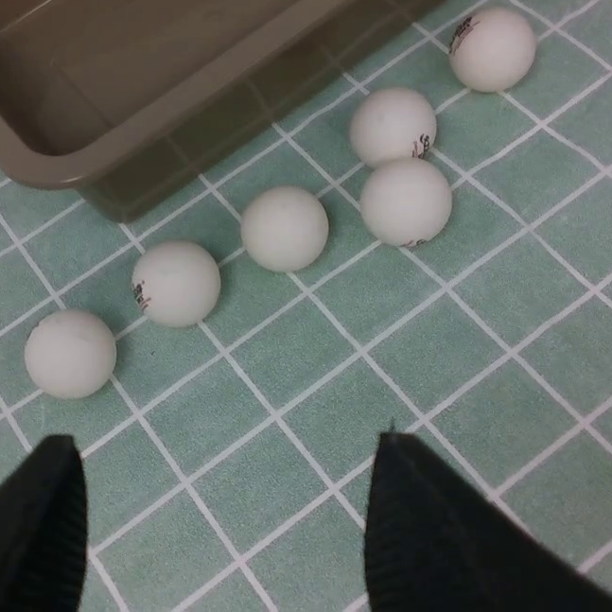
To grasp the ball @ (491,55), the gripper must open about 40 mm.
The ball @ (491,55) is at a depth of 409 mm.
